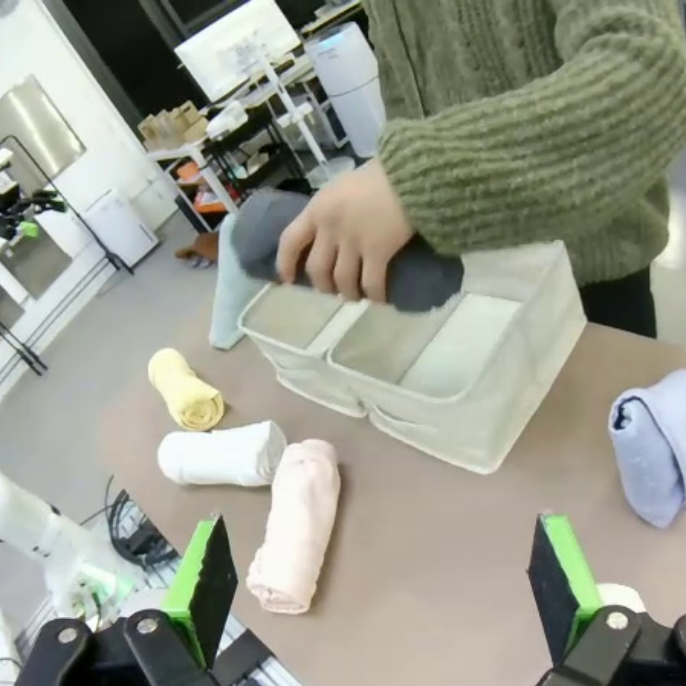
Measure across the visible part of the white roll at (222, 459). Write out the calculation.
True size ≈ 7.7 cm
Endpoints: (222, 431), (222, 483)
Size in pixels = 483 − 431 = 52 px
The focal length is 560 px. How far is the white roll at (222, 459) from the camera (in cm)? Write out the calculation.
Distance = focal length × true size / size in pixels = 560 × 7.7 / 52 = 82.9 cm
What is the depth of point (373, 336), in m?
0.752
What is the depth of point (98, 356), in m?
3.322
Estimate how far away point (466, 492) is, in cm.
65.6
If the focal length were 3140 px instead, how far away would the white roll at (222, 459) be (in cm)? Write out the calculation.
Distance = focal length × true size / size in pixels = 3140 × 7.7 / 52 = 465.0 cm
